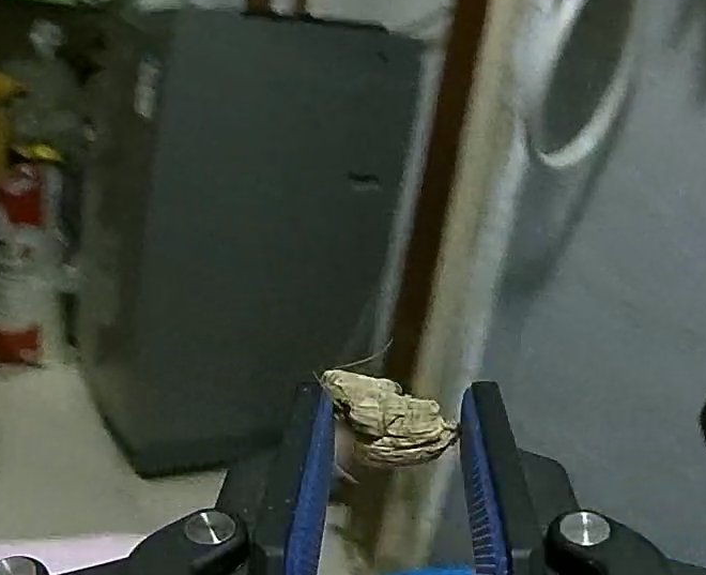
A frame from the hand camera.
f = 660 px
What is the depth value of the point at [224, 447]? 123.0 centimeters
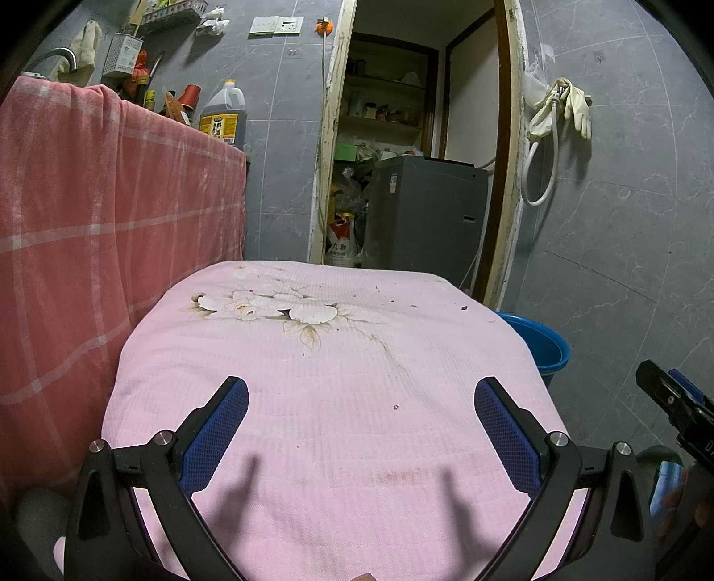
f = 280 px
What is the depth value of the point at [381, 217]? 139.3 centimeters
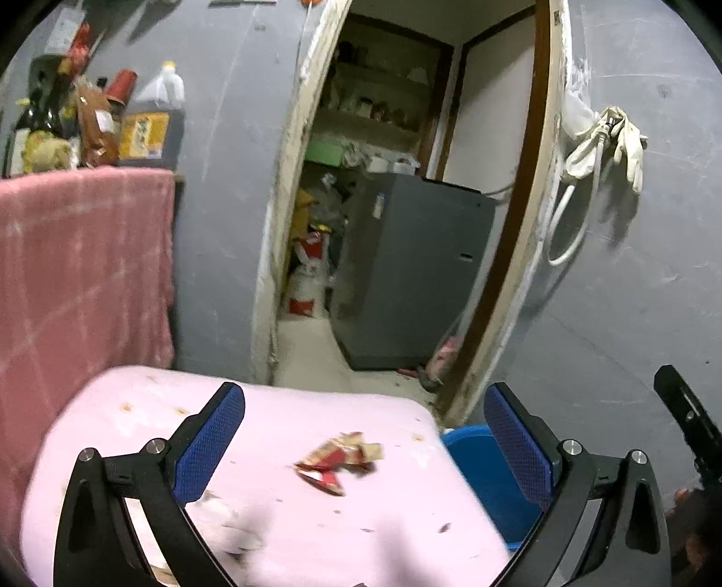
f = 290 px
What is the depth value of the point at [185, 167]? 48.8 centimeters
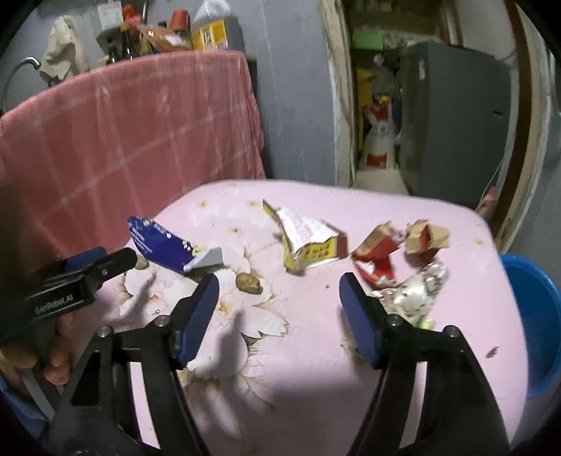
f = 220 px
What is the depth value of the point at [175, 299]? 16.2 centimeters
